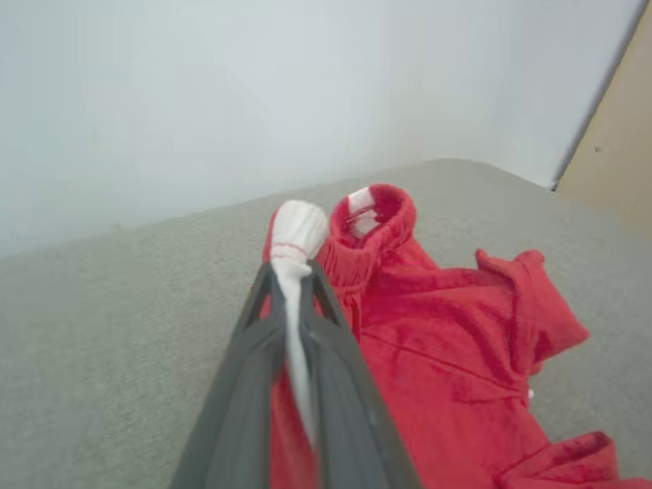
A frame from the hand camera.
Estimate the distance that separates the surface at (179,111) and the surface at (187,108). -> Approx. 11 mm
How far back from the lens is the surface at (180,28)? -> Approx. 396 mm
What depth does the camera see the surface at (590,235) at? -> Approx. 421 mm
Tell which is farther away: the surface at (364,167) or the surface at (175,304). -> The surface at (364,167)
Please compute the straight-line distance between the surface at (590,235) and the surface at (175,304). -> Approx. 414 mm
Depth to the surface at (71,403), please. -> Approx. 182 mm
